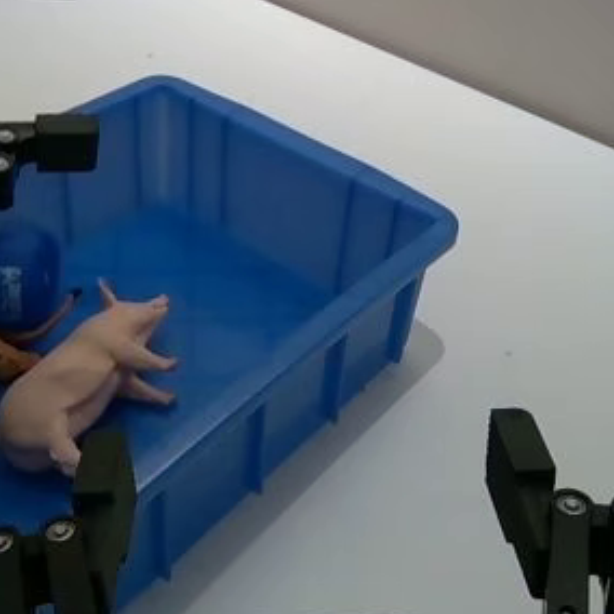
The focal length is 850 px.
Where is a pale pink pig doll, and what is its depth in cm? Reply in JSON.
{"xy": [76, 381], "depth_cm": 32.2}
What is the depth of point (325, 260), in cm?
40.5
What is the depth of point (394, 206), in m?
0.36
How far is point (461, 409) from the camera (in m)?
0.36
